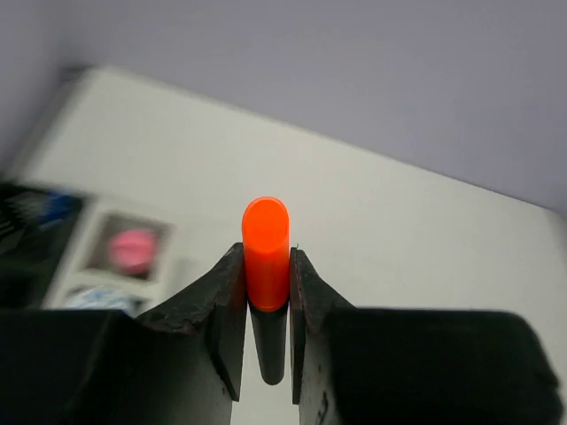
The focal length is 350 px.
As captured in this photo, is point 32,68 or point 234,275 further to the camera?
point 32,68

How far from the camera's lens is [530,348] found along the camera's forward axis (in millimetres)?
34

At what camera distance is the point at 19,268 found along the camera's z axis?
0.343m

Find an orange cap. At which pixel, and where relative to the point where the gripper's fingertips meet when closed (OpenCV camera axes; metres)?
(266, 252), offset (0.000, -0.005, -0.037)

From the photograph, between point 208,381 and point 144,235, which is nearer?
point 208,381

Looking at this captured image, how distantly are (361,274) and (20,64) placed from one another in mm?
648

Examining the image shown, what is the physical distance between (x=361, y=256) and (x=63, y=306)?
1.528 ft

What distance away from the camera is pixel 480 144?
0.706 meters

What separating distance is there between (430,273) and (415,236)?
7.7cm

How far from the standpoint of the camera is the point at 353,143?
745mm

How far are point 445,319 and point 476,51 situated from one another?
0.640 meters

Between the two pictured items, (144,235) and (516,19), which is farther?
(516,19)

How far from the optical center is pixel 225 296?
90 millimetres

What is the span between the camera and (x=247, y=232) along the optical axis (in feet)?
0.377

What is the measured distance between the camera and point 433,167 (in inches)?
30.75

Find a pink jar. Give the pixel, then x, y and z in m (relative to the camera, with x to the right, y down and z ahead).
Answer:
[132, 251], at (-0.157, 0.038, 0.361)

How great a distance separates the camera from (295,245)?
1.975ft

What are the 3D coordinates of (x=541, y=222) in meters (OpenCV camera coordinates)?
(0.638, 0.017, 0.850)

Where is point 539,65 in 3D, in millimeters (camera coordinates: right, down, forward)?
(408, -238, 547)
